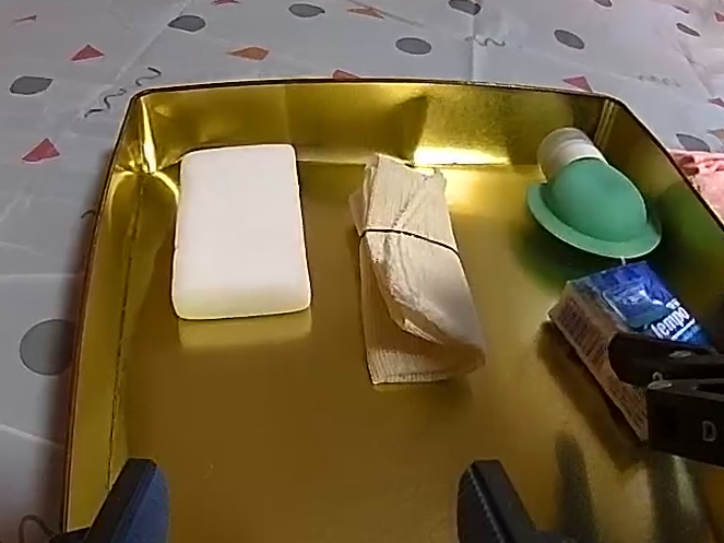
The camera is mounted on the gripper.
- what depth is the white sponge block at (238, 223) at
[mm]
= 295
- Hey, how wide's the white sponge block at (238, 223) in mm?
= 56
